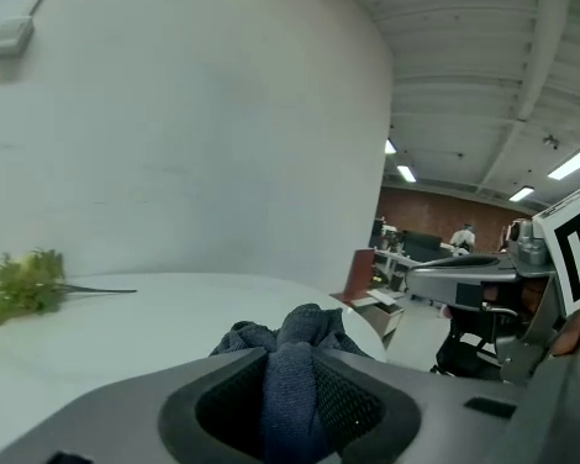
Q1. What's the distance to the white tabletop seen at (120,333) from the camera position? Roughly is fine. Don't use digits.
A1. One hundred ninety-one millimetres

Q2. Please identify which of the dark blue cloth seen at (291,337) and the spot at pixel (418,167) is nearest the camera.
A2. The dark blue cloth seen at (291,337)

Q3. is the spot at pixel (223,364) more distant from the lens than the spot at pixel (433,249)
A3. No

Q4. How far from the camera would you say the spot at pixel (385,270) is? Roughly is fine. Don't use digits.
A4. Three thousand one hundred twenty-six millimetres

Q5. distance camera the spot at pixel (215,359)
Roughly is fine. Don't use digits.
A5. Seventy-seven millimetres

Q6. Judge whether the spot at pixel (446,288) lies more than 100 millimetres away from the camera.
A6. Yes

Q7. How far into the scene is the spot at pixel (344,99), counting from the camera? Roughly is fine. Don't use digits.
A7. Eight hundred eighty-nine millimetres

